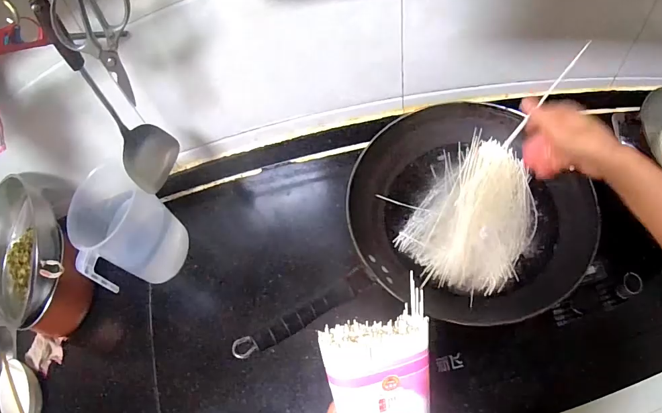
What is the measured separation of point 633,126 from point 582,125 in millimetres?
270

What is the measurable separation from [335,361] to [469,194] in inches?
14.80

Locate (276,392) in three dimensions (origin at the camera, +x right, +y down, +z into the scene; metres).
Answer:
(-0.101, 0.290, 0.615)

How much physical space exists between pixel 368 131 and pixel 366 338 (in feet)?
1.692

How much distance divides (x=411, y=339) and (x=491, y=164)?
39.1 cm

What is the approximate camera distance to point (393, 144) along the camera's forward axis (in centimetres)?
62.2

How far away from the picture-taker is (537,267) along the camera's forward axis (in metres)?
0.527

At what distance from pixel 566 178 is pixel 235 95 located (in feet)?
1.783

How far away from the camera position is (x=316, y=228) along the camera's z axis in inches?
29.76

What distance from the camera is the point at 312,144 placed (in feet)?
2.572

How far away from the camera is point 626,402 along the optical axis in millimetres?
1005

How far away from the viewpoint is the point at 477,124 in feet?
2.046

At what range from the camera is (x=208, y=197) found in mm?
819

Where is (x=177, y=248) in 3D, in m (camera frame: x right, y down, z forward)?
(-0.296, 0.068, 0.745)

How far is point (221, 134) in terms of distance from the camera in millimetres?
732

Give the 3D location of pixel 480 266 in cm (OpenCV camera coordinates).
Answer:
(20.8, 8.4, 54.7)

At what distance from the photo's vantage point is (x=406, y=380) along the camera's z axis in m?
0.341
